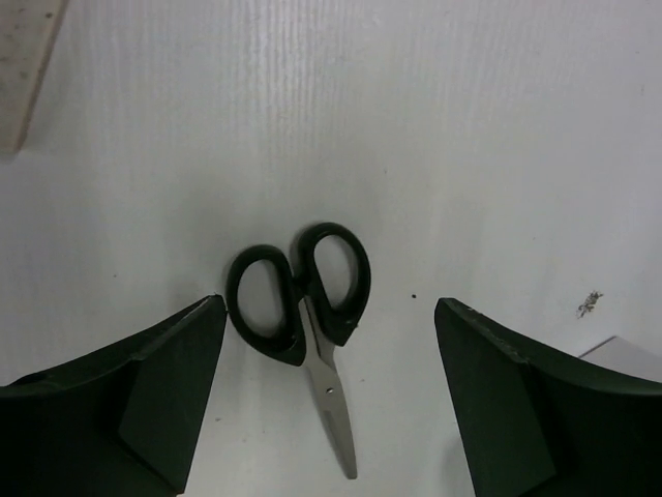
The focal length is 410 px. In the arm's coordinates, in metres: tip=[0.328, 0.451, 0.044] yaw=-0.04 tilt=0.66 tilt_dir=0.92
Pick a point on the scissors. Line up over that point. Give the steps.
Scissors: pixel (313, 326)
Where the gripper would land: (300, 275)
Offset right in the image ≈ 0.006 m
Offset up in the image ≈ -0.028 m
Image right, in the arm's axes = (cos(yaw), sin(yaw)) = (cos(-0.04), sin(-0.04)) = (0.999, -0.040)
Image up, in the arm's axes = (-sin(yaw), cos(yaw)) = (0.040, 0.999)
Move = offset right · image right + offset up · image up = 0.006 · (0.999, -0.040) + (-0.028) · (0.040, 0.999) = (0.005, -0.028) m
Target = tip + move = (0.328, 0.451) + (0.005, -0.028) = (0.333, 0.423) m
Distance to move = √(0.005² + (-0.028)²) = 0.028 m
Lined up already (within 0.02 m)? 0.028 ≥ 0.02, so no
